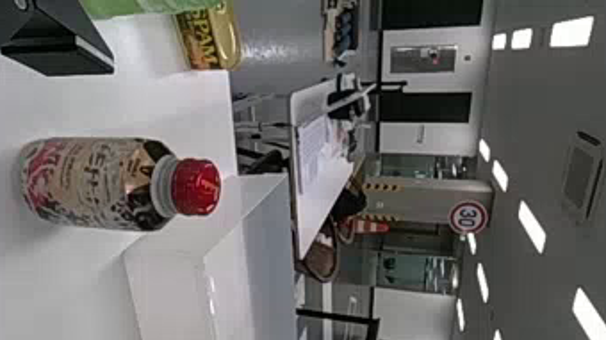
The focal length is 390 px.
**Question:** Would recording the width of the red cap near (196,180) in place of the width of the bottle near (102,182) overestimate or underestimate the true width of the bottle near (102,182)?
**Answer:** underestimate

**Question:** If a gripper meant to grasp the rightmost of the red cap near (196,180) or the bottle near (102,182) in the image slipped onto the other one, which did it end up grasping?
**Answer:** the bottle

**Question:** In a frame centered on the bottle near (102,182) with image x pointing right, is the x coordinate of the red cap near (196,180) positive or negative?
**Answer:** positive

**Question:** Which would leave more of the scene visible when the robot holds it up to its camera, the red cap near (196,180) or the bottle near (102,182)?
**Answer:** the red cap

